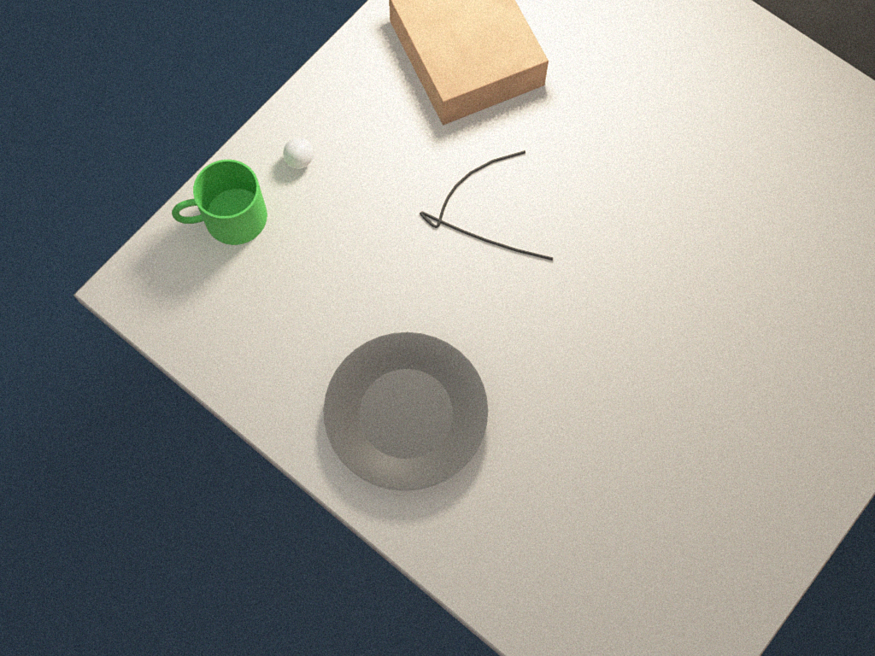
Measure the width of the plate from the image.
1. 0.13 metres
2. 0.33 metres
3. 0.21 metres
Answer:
3
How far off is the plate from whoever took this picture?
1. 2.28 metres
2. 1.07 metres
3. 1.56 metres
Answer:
3
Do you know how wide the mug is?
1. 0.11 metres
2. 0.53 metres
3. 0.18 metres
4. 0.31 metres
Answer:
1
